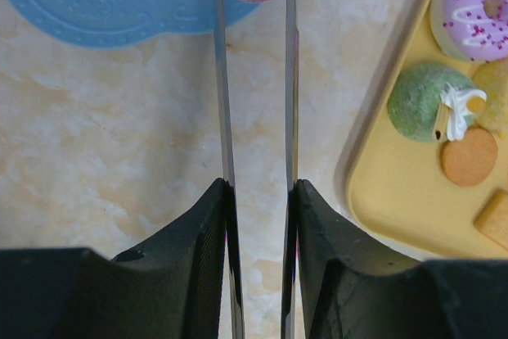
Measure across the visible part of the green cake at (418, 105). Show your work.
True span ~ 5.1 cm
Edges: (400, 132), (448, 66)
Span in pixels = sqrt((448 - 400)**2 + (132 - 66)**2) = 82 px
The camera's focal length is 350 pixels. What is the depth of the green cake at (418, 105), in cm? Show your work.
Depth = focal length * true span / span in pixels = 350 * 5.1 / 82 = 21.8 cm
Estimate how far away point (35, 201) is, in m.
0.241
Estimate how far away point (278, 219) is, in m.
0.259
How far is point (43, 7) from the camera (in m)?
0.205
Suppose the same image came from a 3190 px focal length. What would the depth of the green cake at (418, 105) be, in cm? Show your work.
Depth = focal length * true span / span in pixels = 3190 * 5.1 / 82 = 198.4 cm
